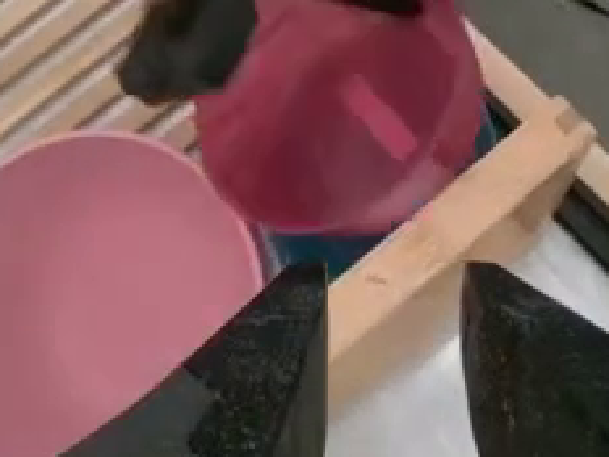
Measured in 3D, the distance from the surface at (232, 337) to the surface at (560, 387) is 0.03 m.
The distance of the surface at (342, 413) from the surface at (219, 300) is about 0.13 m.
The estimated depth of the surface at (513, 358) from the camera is 0.08 m.
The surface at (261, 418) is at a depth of 0.07 m.
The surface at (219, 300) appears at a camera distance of 0.35 m.
